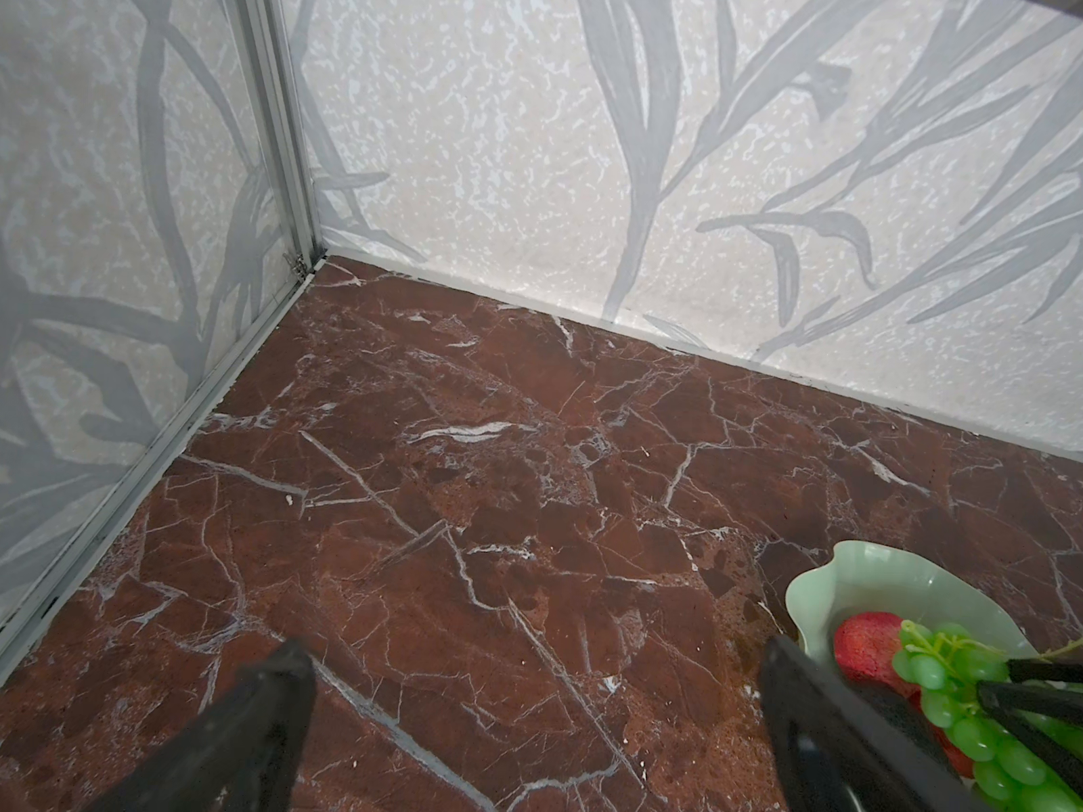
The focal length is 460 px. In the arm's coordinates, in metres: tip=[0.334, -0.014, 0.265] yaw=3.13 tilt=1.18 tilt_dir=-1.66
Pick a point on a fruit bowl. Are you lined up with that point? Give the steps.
Fruit bowl: at (873, 576)
Going straight down, the gripper lands at: (449, 772)
Offset right in the image ≈ 0.327 m
Offset up in the image ≈ 0.117 m
Image right, in the arm's axes = (cos(yaw), sin(yaw)) = (cos(3.13), sin(3.13)) = (-1.000, 0.012)
Image up, in the arm's axes = (-sin(yaw), cos(yaw)) = (-0.012, -1.000)
Move = offset right · image right + offset up · image up = 0.327 · (-1.000, 0.012) + 0.117 · (-0.012, -1.000) = (-0.328, -0.113) m
New position = tip + move = (0.334, -0.014) + (-0.328, -0.113) = (0.006, -0.127) m
Length of the move = √((-0.328)² + (-0.113)²) = 0.347 m
Lined up (within 0.02 m)? 0.347 ≥ 0.02, so no
